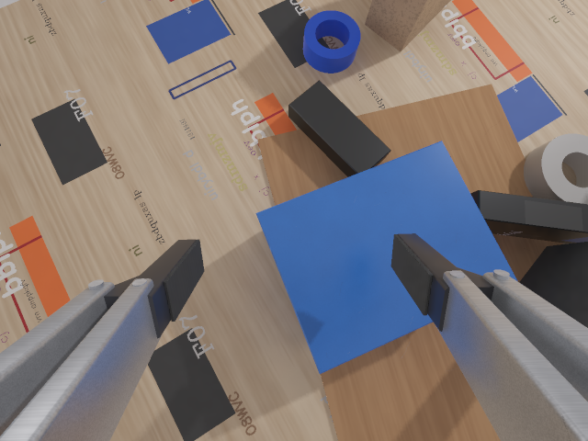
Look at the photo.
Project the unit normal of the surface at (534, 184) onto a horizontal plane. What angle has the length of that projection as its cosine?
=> 0°
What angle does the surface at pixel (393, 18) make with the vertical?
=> 0°
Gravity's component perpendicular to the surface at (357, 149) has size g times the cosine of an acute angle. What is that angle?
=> 0°
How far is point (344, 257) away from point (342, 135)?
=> 0.113 m
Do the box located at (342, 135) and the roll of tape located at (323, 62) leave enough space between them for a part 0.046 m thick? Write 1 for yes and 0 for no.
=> 0
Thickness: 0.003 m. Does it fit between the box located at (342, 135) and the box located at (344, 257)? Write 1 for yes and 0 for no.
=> 1
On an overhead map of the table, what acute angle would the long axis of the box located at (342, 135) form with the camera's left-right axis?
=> 47°
